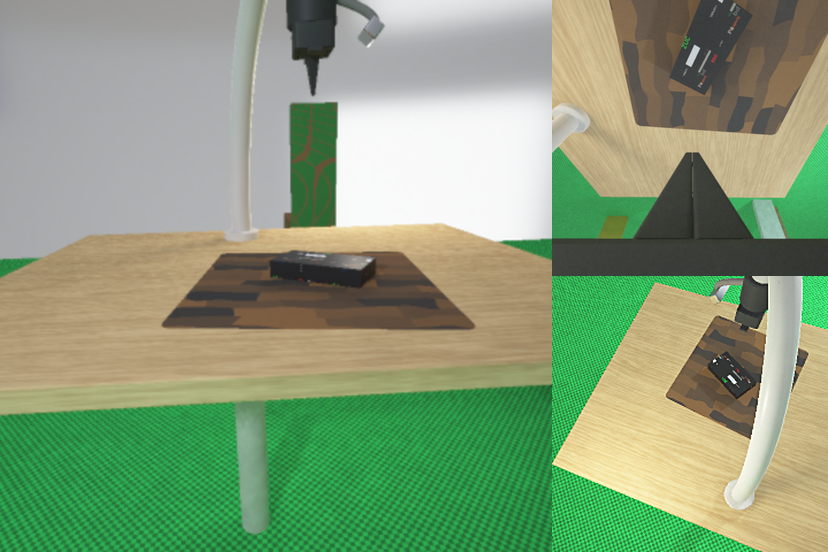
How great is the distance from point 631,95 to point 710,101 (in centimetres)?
20.3

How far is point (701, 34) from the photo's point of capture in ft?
0.926

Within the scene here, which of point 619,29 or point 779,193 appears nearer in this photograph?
point 619,29

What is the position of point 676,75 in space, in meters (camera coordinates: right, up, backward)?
(-0.029, 0.133, -0.331)

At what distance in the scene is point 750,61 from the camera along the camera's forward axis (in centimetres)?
33.4

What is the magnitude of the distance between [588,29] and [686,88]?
227mm

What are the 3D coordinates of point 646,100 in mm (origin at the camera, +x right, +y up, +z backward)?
(-114, 98, -405)

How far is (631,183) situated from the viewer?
0.656 meters

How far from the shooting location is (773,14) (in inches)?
11.10

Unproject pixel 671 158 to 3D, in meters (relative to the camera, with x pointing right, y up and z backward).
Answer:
(-0.063, -0.070, -0.542)

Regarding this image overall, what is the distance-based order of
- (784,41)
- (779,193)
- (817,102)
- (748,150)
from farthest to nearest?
(779,193)
(748,150)
(817,102)
(784,41)

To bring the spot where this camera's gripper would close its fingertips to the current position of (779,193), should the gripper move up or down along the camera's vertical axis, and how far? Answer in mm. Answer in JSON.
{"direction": "down", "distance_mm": 222}

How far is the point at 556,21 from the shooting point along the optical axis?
0.307 metres

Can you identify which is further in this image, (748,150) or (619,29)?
(748,150)

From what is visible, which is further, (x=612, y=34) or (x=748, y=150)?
(x=748, y=150)

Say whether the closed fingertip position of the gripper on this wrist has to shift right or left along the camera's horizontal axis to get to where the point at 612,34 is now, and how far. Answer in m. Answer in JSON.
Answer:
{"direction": "left", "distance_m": 0.158}

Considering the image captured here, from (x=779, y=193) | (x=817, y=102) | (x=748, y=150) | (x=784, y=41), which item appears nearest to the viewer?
(x=784, y=41)

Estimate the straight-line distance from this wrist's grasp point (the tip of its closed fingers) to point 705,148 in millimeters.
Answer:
400

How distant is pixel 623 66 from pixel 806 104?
0.453m

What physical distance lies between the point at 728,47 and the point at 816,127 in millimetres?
344

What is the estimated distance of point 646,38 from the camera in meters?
0.316

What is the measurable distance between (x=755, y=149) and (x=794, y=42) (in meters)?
0.294

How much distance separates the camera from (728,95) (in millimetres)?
385

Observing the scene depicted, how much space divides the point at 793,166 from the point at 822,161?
1773 millimetres

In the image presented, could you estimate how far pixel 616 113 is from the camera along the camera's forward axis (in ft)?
1.430

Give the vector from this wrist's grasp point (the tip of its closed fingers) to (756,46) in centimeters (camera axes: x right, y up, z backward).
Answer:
(13.4, 19.7, -20.9)

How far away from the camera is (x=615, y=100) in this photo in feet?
1.350
